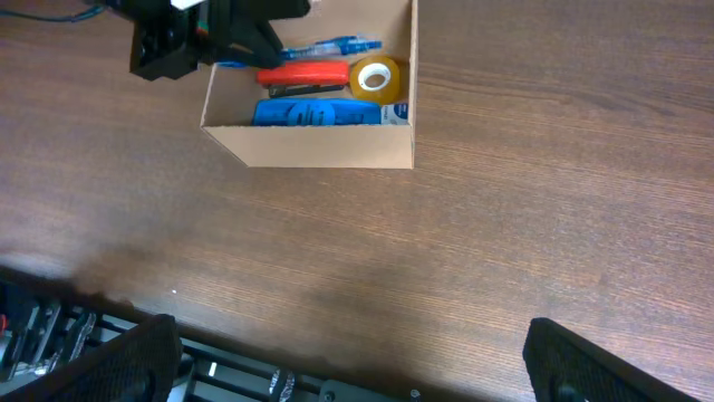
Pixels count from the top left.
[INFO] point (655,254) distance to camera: 33.0 centimetres
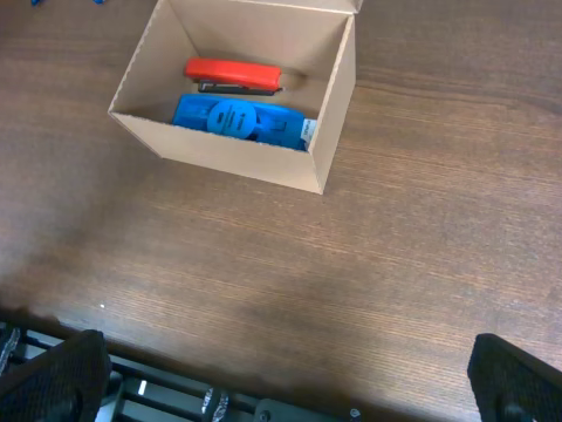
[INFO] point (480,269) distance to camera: 34.3 centimetres
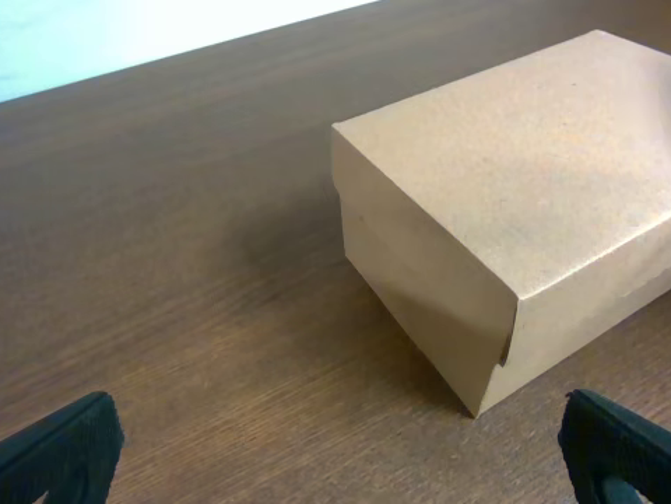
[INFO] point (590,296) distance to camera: 18.1 centimetres
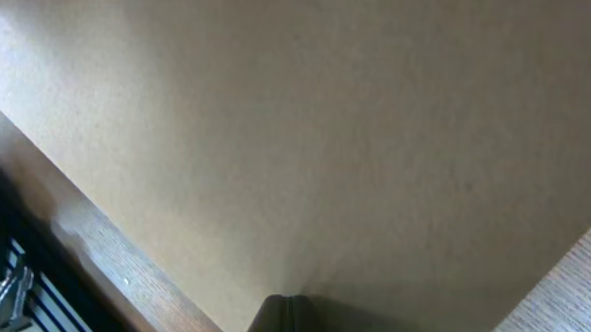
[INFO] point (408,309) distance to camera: 8.3 centimetres
